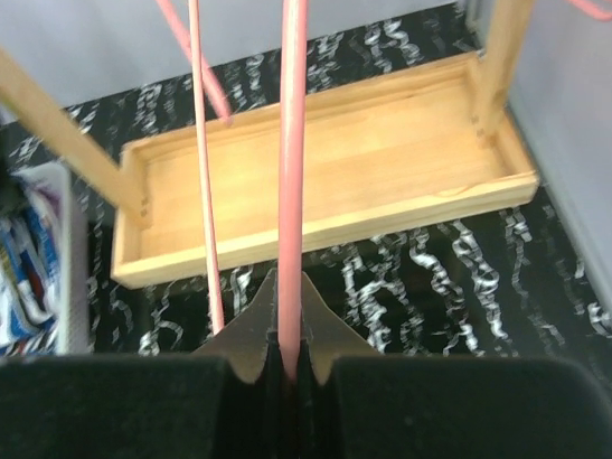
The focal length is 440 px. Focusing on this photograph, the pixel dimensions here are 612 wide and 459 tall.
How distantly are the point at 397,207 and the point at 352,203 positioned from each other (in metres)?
0.085

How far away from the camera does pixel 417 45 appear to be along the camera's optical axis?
74.3cm

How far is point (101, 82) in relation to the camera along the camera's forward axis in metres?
0.823

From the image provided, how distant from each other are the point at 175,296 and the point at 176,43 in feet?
1.497

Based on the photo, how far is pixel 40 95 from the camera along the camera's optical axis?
18.42 inches

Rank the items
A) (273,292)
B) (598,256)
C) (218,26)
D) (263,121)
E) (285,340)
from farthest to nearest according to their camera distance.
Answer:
1. (218,26)
2. (263,121)
3. (598,256)
4. (273,292)
5. (285,340)

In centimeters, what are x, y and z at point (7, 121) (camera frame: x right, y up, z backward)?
(-62.0, 22.4, -87.9)

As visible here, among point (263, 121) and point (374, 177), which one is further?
point (263, 121)

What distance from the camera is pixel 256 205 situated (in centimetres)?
65.5

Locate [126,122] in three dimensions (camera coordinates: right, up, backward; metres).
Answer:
(-0.336, 0.200, -0.806)

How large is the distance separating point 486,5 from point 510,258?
446 millimetres

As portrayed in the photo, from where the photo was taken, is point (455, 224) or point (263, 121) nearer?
point (455, 224)

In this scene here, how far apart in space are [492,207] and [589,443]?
23.24 inches

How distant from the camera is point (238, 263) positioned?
0.613 metres

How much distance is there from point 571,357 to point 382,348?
0.673 ft

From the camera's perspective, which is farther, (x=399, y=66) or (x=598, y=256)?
(x=399, y=66)

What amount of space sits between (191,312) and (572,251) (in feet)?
1.622

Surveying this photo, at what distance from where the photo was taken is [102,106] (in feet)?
2.758

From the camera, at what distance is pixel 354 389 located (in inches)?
1.29

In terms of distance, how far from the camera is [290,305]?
9.3 centimetres

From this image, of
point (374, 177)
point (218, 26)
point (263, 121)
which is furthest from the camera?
point (218, 26)

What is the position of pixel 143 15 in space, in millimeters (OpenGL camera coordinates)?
(-271, 358, -713)

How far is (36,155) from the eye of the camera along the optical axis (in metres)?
0.817
